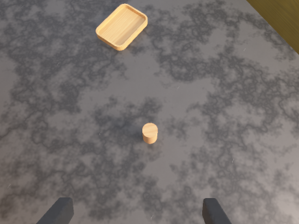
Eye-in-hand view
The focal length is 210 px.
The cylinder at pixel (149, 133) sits twenty-three centimetres from the gripper's fingertips.
